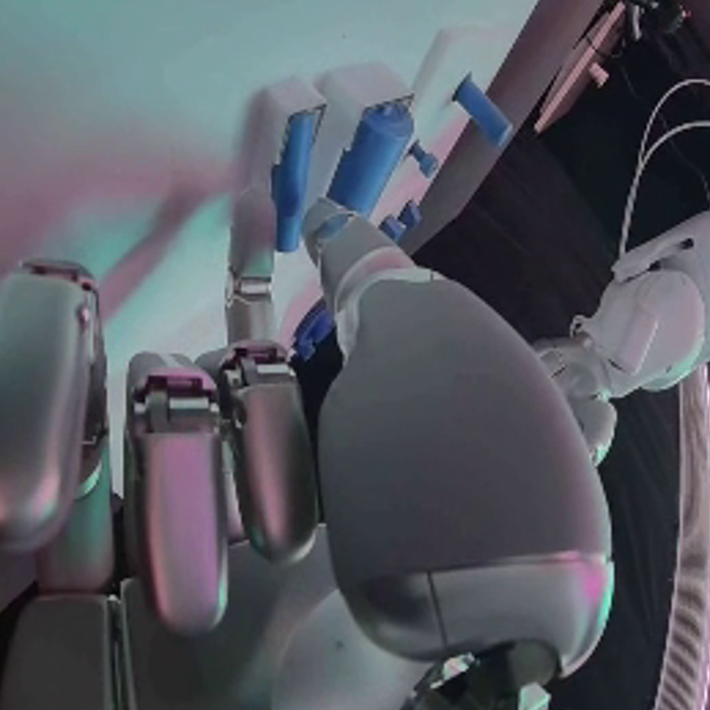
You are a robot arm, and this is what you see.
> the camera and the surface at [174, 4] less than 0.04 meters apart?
No.
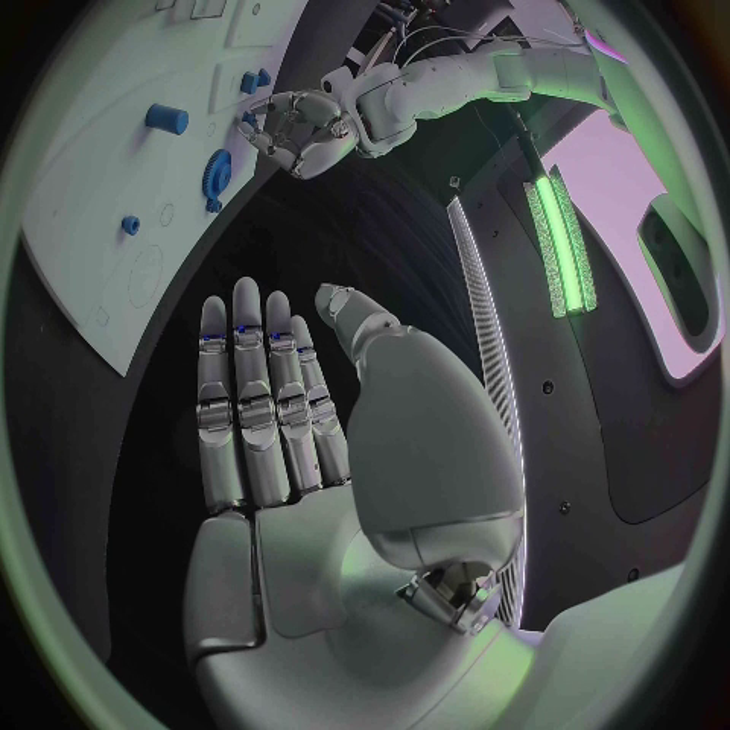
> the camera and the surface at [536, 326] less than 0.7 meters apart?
No.
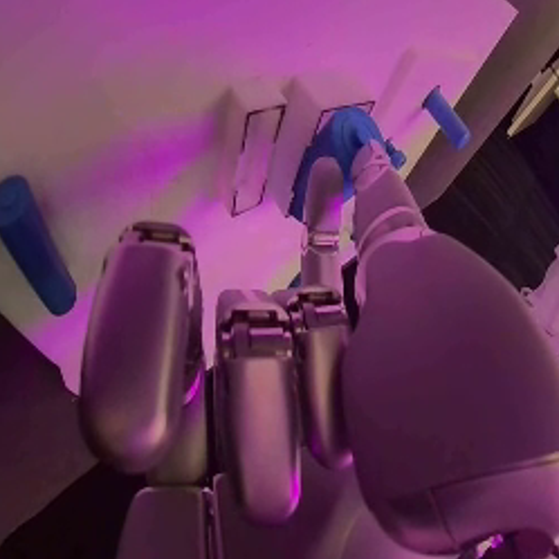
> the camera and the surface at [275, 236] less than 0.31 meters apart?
Yes.
